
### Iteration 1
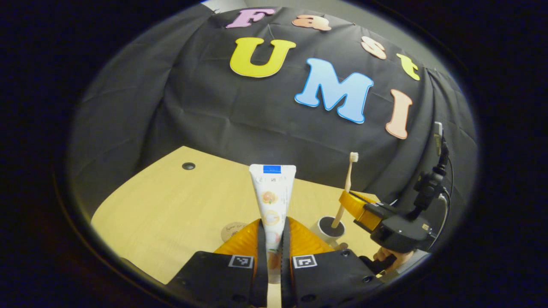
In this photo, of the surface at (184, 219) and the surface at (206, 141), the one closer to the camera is the surface at (184, 219).
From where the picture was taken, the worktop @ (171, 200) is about 322 mm away.
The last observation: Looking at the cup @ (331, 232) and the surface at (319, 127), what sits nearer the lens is the cup @ (331, 232).
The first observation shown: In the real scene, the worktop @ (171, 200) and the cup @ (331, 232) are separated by 495 mm, point to point.

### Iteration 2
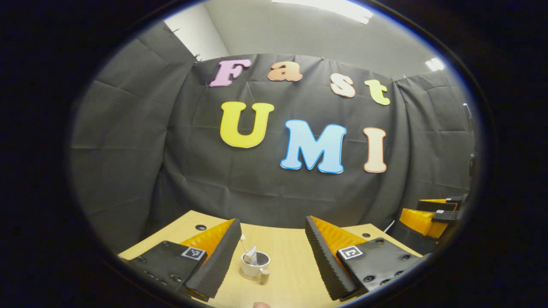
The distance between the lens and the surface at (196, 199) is 859 mm.
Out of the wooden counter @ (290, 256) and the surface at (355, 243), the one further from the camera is the wooden counter @ (290, 256).
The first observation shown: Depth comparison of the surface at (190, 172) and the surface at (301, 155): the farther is the surface at (301, 155).
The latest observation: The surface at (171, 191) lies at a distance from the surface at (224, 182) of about 530 mm.
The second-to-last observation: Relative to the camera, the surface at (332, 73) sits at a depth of 612 mm.
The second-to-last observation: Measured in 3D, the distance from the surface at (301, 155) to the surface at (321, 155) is 123 mm.
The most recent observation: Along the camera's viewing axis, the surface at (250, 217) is 867 mm out.
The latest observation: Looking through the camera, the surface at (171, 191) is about 853 mm away.
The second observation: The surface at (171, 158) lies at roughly 879 mm from the camera.
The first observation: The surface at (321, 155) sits 802 mm from the camera.
